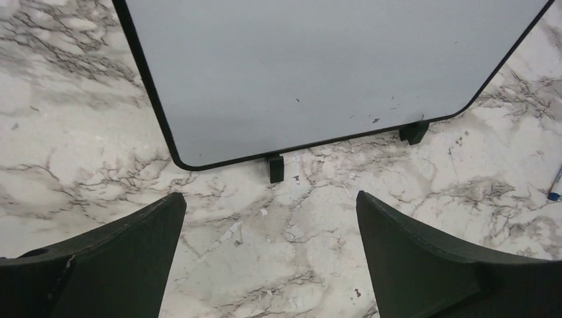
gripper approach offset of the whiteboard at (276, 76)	3.3 inches.
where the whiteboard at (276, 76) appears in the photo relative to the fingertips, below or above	Above.
